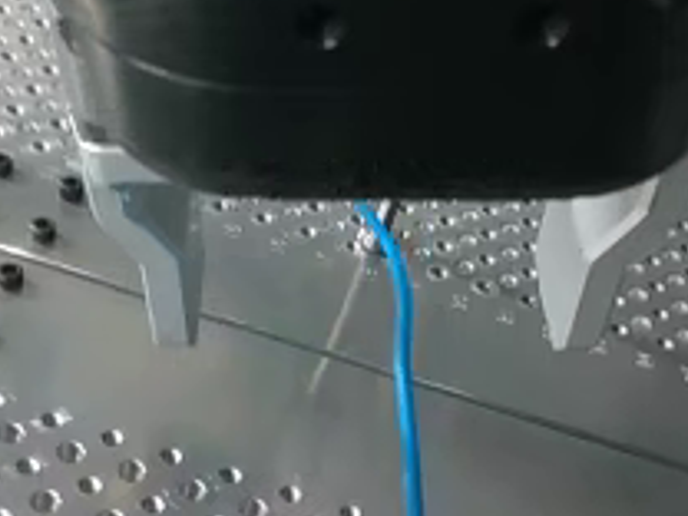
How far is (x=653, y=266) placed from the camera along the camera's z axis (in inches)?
19.06

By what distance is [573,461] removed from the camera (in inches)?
14.63

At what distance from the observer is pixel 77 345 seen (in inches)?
13.62

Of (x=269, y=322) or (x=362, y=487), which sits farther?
(x=269, y=322)

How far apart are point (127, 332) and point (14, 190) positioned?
8.9cm

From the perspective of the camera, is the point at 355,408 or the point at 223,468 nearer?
the point at 223,468

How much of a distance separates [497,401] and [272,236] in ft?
0.381

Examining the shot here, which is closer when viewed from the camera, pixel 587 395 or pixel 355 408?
pixel 355 408

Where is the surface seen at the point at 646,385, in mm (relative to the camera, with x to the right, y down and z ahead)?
(123, 52, 416)

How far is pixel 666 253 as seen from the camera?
0.496 meters

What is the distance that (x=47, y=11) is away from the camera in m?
0.515

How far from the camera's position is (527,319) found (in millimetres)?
429

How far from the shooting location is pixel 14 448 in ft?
1.002

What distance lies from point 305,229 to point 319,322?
5.9 cm

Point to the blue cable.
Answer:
(405,421)

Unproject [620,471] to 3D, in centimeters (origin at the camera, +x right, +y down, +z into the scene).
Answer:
(10.1, 7.8, 37.4)

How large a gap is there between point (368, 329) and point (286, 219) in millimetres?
69

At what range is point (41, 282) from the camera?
0.365 metres
